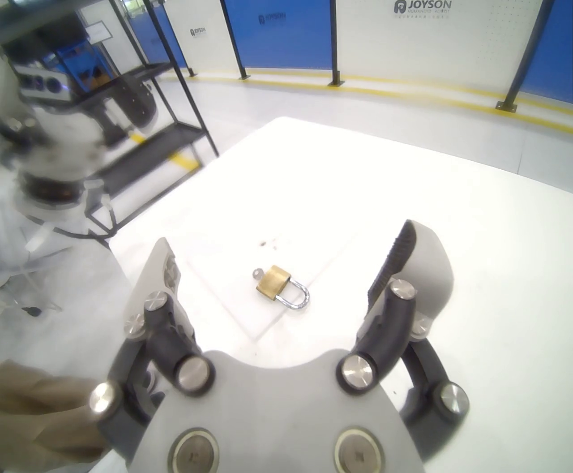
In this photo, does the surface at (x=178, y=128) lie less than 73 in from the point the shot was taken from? Yes
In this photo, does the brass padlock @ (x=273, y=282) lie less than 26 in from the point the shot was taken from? Yes
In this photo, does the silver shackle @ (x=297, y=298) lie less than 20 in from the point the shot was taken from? Yes
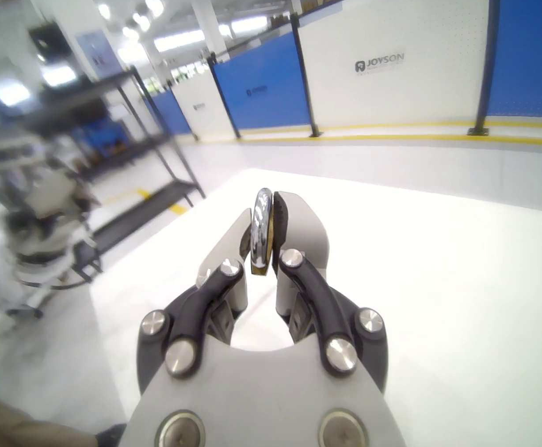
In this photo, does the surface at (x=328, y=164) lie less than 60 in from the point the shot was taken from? No
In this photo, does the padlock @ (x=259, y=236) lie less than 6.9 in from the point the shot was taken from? Yes
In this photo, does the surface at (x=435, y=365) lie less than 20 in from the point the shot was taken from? Yes
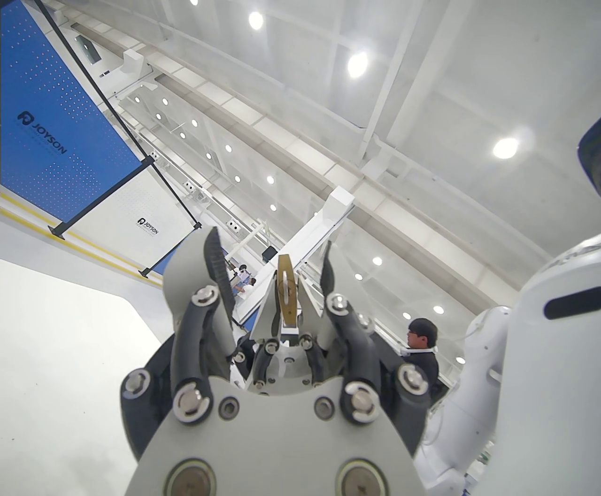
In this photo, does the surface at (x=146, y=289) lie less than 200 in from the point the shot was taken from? Yes
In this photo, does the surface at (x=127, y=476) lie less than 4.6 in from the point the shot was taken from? No
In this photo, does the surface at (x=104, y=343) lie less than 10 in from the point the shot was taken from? No
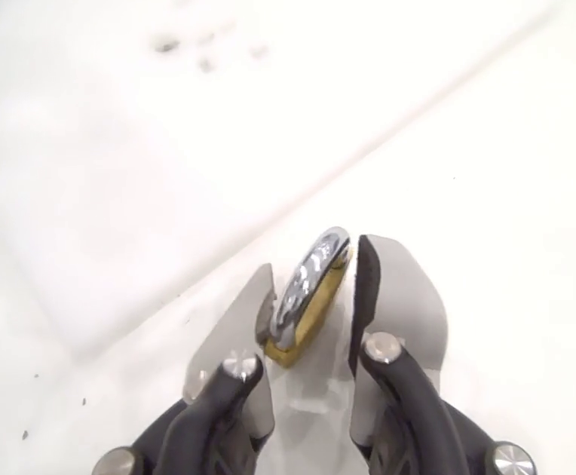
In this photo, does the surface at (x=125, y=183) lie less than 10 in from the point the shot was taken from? Yes
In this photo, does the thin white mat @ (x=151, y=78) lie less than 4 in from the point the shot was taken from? No
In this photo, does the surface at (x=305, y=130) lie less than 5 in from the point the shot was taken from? No
